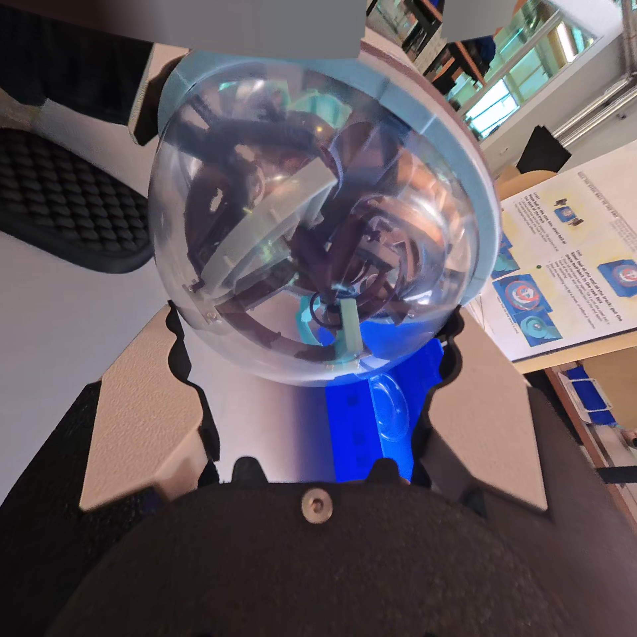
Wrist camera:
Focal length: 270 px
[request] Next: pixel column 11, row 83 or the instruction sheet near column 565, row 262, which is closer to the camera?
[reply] pixel column 11, row 83
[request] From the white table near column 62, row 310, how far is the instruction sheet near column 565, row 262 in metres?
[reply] 0.680 metres
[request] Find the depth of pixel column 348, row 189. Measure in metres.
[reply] 0.085 metres
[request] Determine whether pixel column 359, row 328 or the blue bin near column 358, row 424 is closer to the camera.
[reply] pixel column 359, row 328
